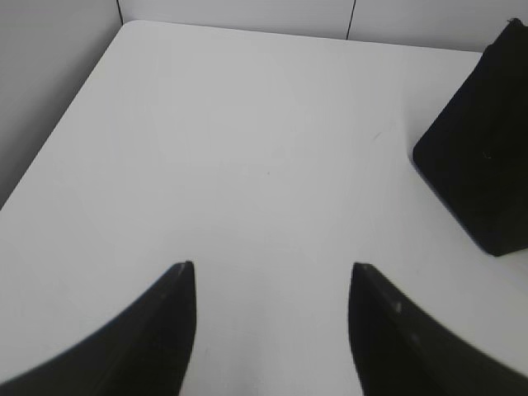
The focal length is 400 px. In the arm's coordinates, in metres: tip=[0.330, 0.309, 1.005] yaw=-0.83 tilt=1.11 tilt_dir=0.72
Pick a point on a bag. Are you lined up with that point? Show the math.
Bag: pixel (483, 157)
Spot straight below the gripper: below the image
Offset right in the image: about 0.215 m
Offset up in the image: about 0.229 m
Image right, in the arm's axes = (cos(yaw), sin(yaw)) = (cos(-0.83), sin(-0.83)) = (0.675, -0.738)
Image up, in the arm's axes = (-sin(yaw), cos(yaw)) = (0.738, 0.675)
Move = offset right * image right + offset up * image up = 0.215 * (0.675, -0.738) + 0.229 * (0.738, 0.675) = (0.314, -0.004) m
New position = tip + move = (0.330, 0.309) + (0.314, -0.004) = (0.644, 0.305) m
Length of the move = sqrt(0.314^2 + (-0.004)^2) = 0.314 m
Lined up (within 0.02 m)? 0.314 >= 0.02, so no
